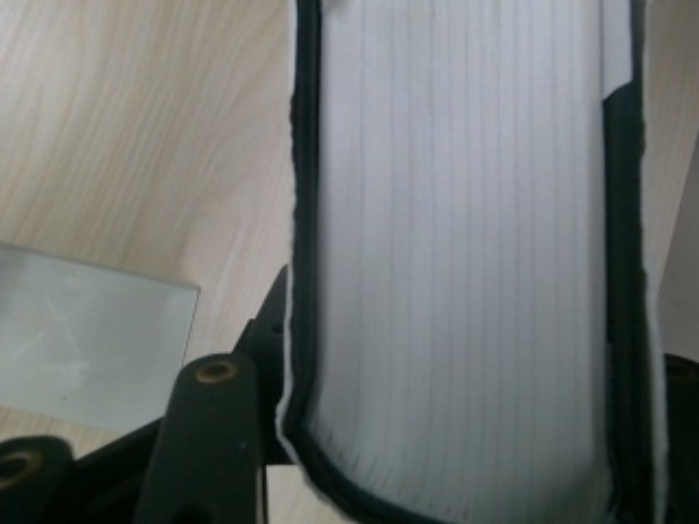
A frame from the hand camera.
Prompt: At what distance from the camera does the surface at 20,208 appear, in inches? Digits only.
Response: 11.1

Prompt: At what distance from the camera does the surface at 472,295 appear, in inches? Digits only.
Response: 2.5

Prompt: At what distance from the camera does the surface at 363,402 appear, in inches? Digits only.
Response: 2.7

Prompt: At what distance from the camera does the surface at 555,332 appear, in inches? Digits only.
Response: 2.5

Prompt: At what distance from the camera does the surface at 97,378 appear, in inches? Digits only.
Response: 10.4

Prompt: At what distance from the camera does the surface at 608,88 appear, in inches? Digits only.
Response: 2.4

